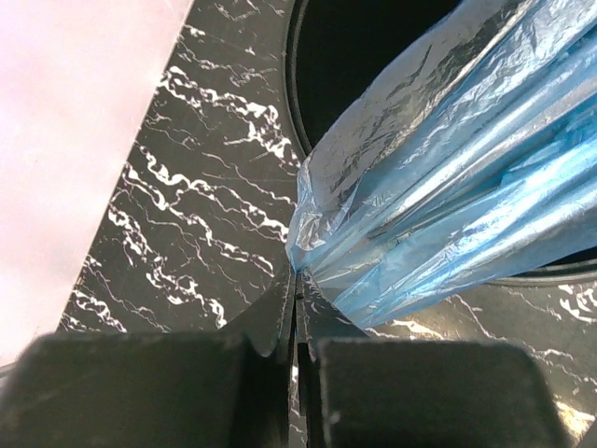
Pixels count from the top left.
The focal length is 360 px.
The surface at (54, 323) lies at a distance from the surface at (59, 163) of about 0.31 m.
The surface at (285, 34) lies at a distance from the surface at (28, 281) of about 0.57 m.
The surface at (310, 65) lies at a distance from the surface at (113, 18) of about 0.39 m.
